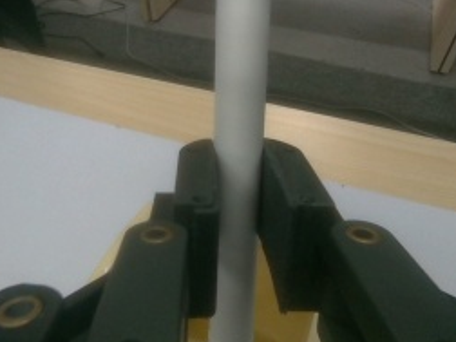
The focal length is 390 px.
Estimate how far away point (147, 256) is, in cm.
6.3
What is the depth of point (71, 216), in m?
0.298
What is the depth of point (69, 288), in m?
0.259
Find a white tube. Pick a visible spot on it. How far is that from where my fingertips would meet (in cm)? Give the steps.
Where the fingertips would meet: at (231, 167), depth: about 11.2 cm
White tube: at (239, 163), depth: about 9.1 cm
Ahead = object depth - fingertip depth = 9.1 - 11.2 = -2.1 cm
Right of the fingertips: about 0.0 cm
Down from the fingertips: about -0.2 cm
Distance = sqrt(ahead^2 + right^2 + down^2) = sqrt((-2.1)^2 + 0.0^2 + (-0.2)^2) = 2.1 cm
